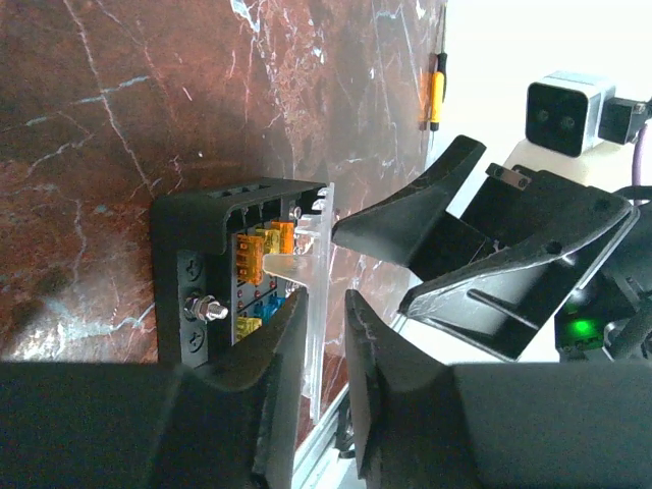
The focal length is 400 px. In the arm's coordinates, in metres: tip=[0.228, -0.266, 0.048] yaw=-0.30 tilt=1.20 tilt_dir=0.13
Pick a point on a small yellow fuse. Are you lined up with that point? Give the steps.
Small yellow fuse: pixel (270, 234)
Spot straight below the gripper: (260, 281)
Gap right in the image ≈ 0.014 m
Gap up in the image ≈ 0.014 m
Image right, in the arm's axes = (cos(yaw), sin(yaw)) = (cos(-0.30), sin(-0.30)) = (0.955, -0.296)
Image up, in the arm's axes = (-sin(yaw), cos(yaw)) = (0.296, 0.955)
Move = gap right · image right + gap up · image up = 0.014 · (0.955, -0.296) + 0.014 · (0.296, 0.955) = (0.018, 0.009) m
New position = tip + move = (0.228, -0.266) + (0.018, 0.009) = (0.246, -0.257) m
Length of the move = √(0.018² + 0.009²) = 0.02012 m
Lined up (within 0.02 m)? 0.02012 ≥ 0.02, so no
